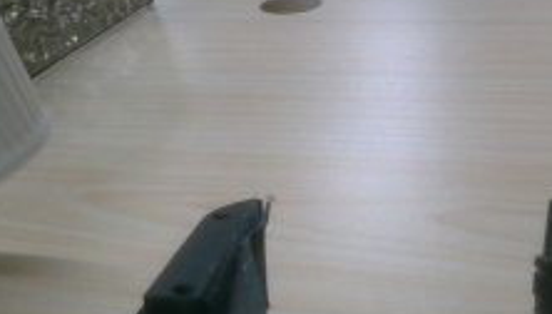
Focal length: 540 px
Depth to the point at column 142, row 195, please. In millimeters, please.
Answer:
284 mm.
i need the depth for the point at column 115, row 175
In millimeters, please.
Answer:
304 mm.
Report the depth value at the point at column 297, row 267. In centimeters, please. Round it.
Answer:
22 cm.
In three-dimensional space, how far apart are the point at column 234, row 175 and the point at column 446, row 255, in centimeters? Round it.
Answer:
12 cm.
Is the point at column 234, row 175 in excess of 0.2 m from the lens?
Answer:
Yes.
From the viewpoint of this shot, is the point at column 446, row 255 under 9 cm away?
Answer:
No.
